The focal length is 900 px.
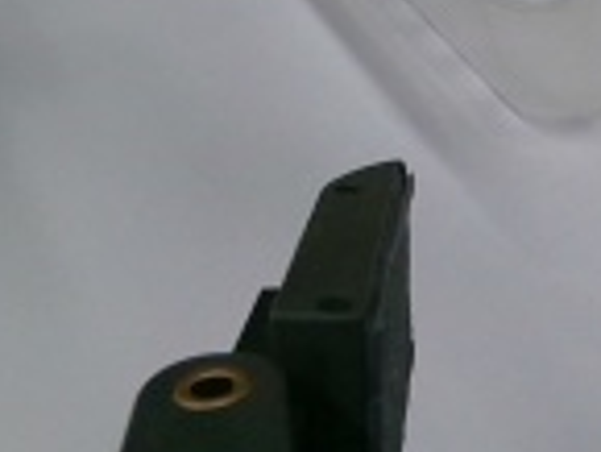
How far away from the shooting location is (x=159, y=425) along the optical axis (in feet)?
0.23

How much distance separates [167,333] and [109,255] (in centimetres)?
3.8

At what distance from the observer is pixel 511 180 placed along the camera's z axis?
262 mm

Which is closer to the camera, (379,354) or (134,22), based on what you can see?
(379,354)

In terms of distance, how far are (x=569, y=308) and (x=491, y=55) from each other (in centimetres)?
8.4

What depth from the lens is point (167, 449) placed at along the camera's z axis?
6.6 centimetres

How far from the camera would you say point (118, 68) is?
341mm

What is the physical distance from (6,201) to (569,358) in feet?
0.61

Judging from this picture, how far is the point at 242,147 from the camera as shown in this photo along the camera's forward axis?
11.75 inches

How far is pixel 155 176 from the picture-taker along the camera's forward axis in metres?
0.30

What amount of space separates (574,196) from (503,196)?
21mm

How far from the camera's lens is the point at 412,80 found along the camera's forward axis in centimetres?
30.1

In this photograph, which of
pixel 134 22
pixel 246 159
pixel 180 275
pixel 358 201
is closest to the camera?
pixel 358 201

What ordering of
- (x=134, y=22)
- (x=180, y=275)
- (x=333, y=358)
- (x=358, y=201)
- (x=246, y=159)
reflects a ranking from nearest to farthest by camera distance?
(x=333, y=358) < (x=358, y=201) < (x=180, y=275) < (x=246, y=159) < (x=134, y=22)

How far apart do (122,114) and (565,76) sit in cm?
15.5

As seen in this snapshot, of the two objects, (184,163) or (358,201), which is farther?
(184,163)

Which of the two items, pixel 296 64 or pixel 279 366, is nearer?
pixel 279 366

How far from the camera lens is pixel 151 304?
264mm

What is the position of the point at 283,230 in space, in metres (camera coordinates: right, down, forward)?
(-0.004, 0.001, 0.271)

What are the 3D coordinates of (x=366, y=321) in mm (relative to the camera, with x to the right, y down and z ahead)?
(6, 8, 73)

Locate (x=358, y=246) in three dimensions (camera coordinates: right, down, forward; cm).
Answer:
(0.6, 0.2, 8.5)

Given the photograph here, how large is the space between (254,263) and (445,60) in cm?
9.9

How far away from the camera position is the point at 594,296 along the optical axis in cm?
22.8
